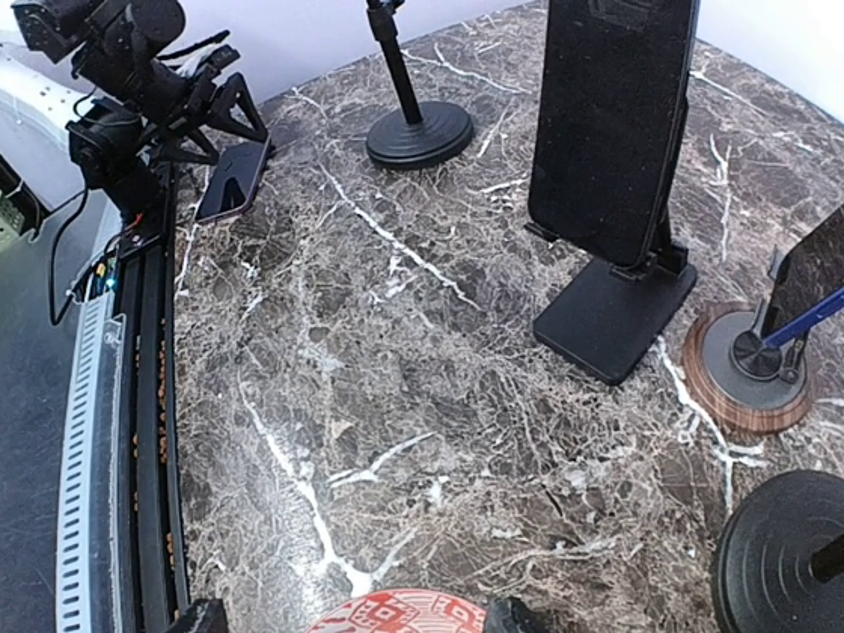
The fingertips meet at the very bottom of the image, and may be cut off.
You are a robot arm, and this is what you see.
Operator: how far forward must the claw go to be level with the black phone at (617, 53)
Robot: It's 15.1 cm.
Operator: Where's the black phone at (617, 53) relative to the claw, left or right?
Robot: My answer: right.
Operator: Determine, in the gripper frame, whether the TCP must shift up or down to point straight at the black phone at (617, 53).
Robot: Move the gripper up.
